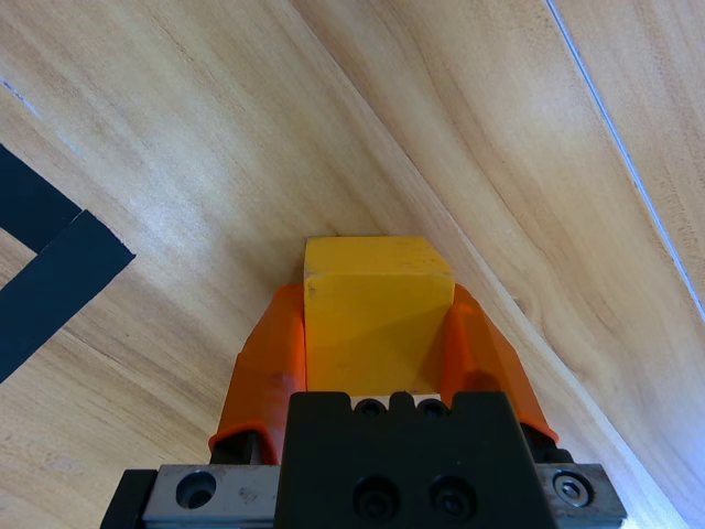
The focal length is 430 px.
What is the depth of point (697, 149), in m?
0.170
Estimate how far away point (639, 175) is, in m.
0.168
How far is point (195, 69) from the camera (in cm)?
12.3
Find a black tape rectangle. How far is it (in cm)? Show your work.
Position in the image: (84, 256)
Edge pixels: (21, 271), (68, 319)
Size in pixels = sqrt((68 - 21)^2 + (319 - 271)^2) = 67 px
Physical size ≈ 2.0 cm
Depth = focal length * physical size / size in pixels = 430 * 2.0 / 67 = 12.8 cm
